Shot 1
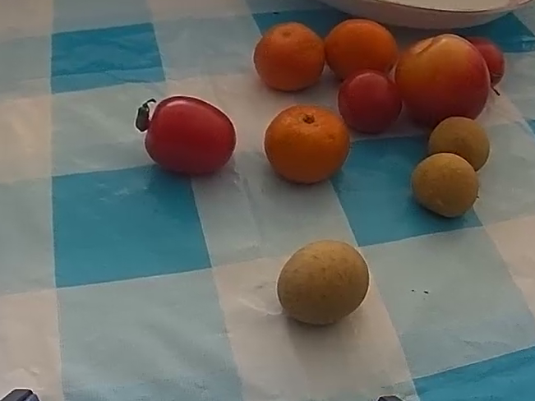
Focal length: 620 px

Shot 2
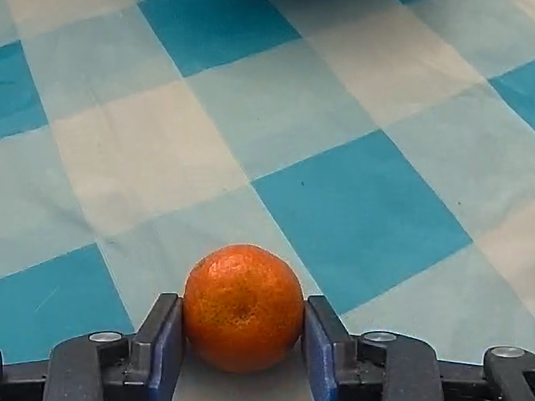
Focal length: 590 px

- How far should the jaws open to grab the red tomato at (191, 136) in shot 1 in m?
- 0.036 m
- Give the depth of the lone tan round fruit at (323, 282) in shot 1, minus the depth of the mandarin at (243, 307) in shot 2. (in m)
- 0.054 m
